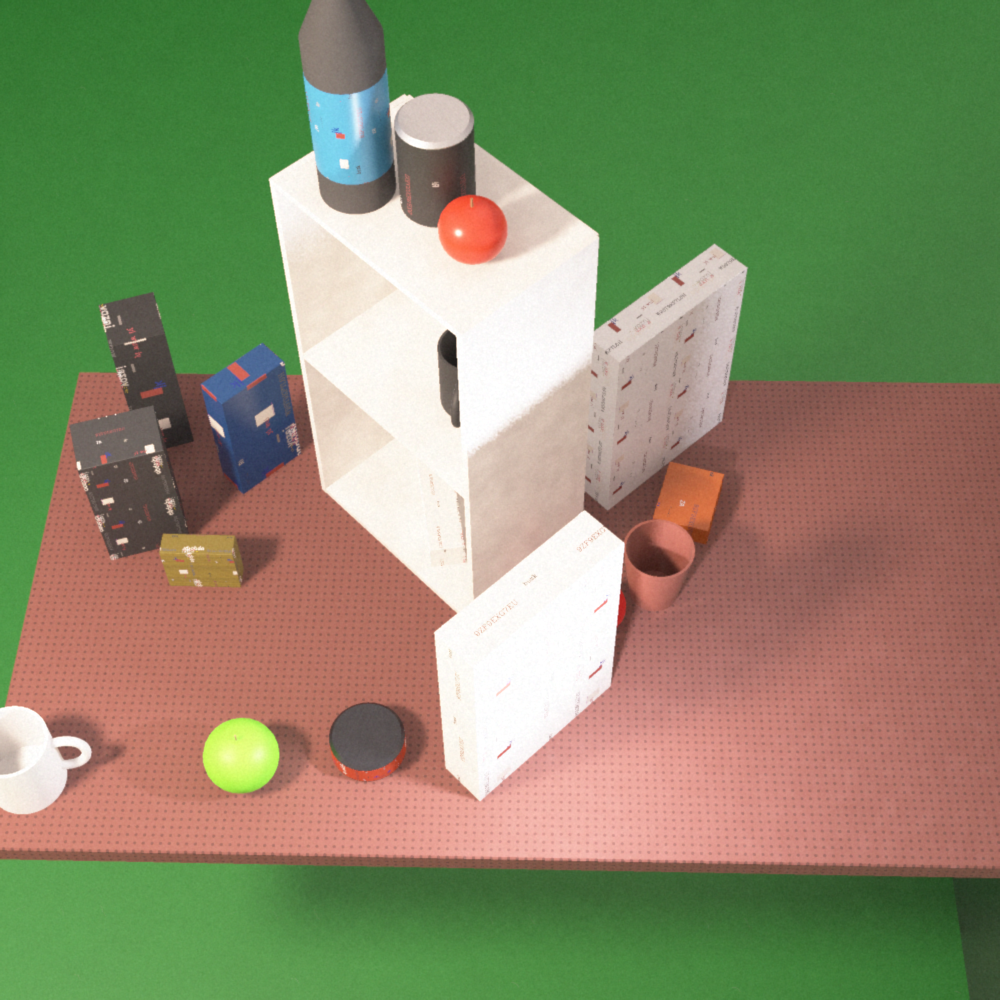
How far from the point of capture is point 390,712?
182.6 centimetres

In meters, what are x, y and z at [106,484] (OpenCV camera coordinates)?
(-0.452, -0.018, 1.870)

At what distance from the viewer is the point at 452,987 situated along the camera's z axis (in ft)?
8.048

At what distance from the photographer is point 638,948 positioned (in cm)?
248.5

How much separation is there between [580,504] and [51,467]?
4.718 feet

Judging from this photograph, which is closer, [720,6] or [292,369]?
[292,369]

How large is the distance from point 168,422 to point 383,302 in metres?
0.359

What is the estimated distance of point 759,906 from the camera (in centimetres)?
252.1

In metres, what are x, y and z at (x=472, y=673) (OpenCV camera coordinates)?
(-0.026, 0.167, 1.567)

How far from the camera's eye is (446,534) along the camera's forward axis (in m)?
1.952

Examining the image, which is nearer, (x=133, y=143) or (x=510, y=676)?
(x=510, y=676)

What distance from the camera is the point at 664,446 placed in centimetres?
202.3

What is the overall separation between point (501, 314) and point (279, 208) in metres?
0.280

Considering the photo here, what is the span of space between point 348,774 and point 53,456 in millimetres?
1447

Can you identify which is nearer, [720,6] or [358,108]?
[358,108]

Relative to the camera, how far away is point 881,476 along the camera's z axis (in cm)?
205.0

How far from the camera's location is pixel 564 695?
1788 millimetres
